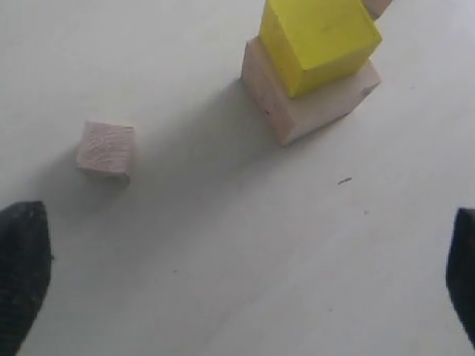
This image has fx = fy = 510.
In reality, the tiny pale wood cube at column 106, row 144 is 4.1cm wide.
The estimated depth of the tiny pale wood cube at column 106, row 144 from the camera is 40.5cm.
